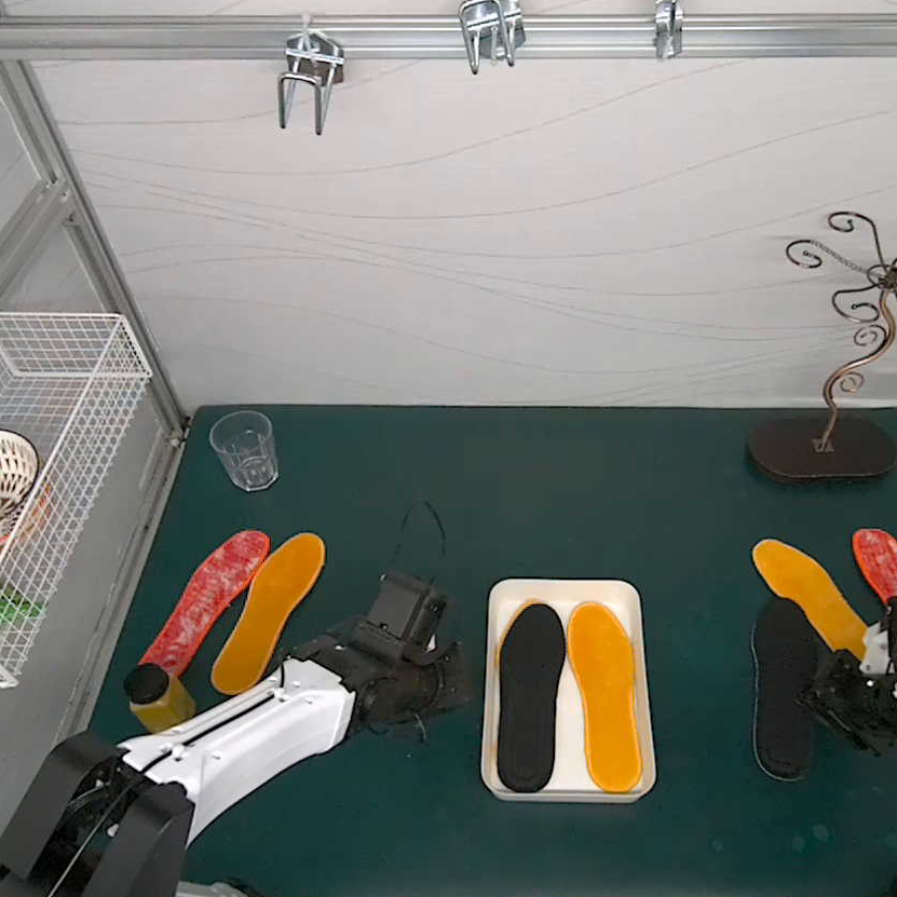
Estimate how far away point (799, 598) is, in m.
1.032
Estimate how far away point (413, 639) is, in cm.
71.9
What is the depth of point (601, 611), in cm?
101.2
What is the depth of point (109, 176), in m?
0.969
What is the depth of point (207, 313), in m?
1.120
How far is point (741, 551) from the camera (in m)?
1.085
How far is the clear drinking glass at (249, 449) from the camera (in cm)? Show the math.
Real size ≈ 12.5 cm
Edge pixels: (227, 410), (271, 488)
Size in the image = sqrt((271 - 227)^2 + (488 - 410)^2) = 90 px
Focal length ≈ 790 px
Depth = focal length * real size / size in the image = 790 * 12.5 / 90 = 109.7 cm
